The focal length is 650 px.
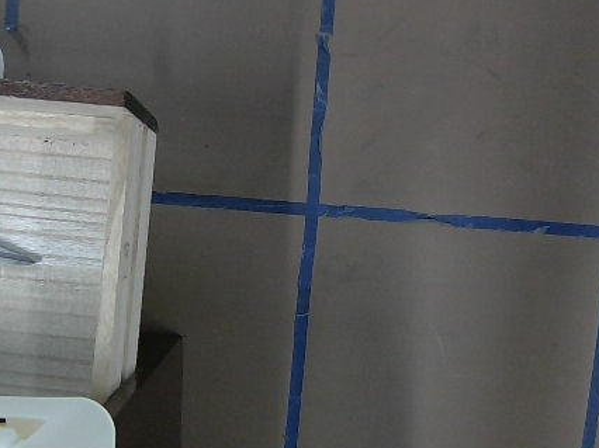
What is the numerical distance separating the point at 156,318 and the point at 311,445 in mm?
161

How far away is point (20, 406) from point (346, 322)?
0.921 ft

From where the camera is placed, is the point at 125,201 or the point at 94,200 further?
the point at 94,200

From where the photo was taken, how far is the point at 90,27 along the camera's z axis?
1.634 ft

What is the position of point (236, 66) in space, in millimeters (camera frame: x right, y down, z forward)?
(-48, -120, 503)

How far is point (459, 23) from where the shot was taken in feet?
1.66

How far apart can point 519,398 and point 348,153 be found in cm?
23.7

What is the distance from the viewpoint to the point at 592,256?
0.52m

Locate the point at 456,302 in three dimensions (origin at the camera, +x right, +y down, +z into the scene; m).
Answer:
(0.123, 0.062, 0.516)

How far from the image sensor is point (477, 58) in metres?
0.51

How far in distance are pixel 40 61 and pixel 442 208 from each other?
0.33m

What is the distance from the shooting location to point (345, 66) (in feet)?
1.66

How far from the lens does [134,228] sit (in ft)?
1.18

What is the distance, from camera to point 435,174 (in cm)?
51.1

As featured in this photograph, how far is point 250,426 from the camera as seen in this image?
0.52 metres

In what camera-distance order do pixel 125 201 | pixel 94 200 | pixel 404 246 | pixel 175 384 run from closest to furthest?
pixel 125 201 < pixel 94 200 < pixel 175 384 < pixel 404 246

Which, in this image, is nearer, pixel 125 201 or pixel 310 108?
pixel 125 201

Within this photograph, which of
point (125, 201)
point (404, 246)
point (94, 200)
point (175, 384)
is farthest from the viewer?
point (404, 246)

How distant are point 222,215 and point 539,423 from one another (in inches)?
11.87

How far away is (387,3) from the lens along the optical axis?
0.50 m

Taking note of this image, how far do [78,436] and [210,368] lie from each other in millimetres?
248

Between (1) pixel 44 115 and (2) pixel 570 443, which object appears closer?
(1) pixel 44 115

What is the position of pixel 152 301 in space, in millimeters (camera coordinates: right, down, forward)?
(-116, 61, 509)
